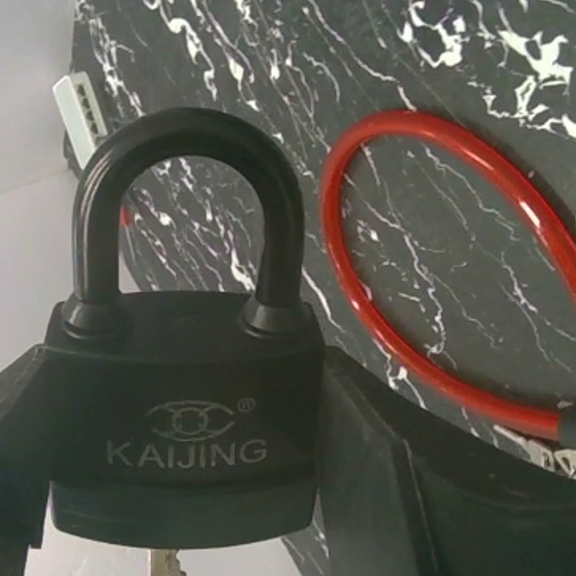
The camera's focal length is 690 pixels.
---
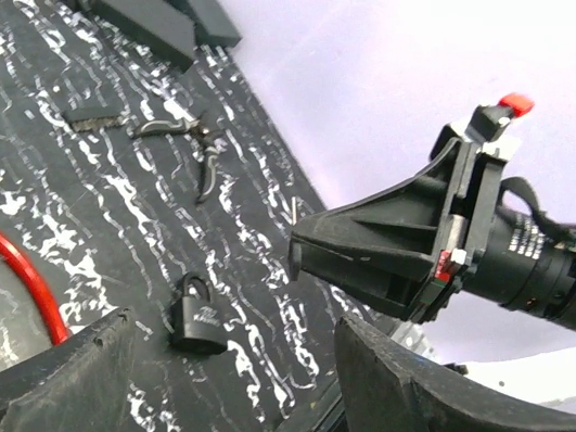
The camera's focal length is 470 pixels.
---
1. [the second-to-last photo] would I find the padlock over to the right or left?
left
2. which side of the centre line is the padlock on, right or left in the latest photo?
left
